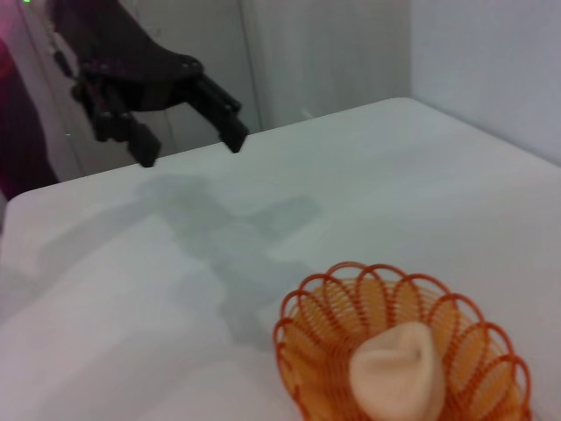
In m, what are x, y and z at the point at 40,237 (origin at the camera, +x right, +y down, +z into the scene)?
(-0.273, 0.027, 0.595)

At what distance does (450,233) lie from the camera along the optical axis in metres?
0.528

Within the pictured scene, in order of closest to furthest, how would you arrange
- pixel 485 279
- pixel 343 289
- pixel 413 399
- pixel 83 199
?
pixel 413 399 → pixel 343 289 → pixel 485 279 → pixel 83 199

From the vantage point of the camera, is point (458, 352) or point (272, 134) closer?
point (458, 352)

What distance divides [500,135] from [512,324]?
13.82 inches

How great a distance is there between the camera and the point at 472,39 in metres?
0.686

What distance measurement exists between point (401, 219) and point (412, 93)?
36.9cm

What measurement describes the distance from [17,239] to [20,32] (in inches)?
54.20

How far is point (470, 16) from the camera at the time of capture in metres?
0.678

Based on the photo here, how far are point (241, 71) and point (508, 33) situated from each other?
1.487 m

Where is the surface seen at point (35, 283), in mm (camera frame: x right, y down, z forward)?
(-244, 69, 522)

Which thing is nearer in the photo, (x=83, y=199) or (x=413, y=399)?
(x=413, y=399)

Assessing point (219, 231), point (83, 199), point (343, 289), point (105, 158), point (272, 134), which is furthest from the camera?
point (105, 158)

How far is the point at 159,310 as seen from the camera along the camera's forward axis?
0.469 metres

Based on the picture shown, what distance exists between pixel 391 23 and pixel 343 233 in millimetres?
612

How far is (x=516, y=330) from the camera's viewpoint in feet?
1.347

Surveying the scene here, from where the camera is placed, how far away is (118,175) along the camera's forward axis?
716 mm

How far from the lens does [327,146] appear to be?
733mm

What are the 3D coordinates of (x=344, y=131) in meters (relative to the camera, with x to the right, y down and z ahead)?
(0.084, -0.119, 0.773)

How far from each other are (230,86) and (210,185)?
56.76 inches

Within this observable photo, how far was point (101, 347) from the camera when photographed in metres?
0.436

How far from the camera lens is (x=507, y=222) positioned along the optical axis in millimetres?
535

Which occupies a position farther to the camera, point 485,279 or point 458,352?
point 485,279
